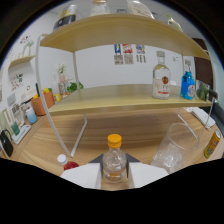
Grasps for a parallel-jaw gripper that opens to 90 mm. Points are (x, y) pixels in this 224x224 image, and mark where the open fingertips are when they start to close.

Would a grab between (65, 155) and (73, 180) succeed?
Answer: Yes

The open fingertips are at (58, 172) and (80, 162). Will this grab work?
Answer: Yes

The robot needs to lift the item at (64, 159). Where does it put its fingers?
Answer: [[62, 171], [75, 160]]

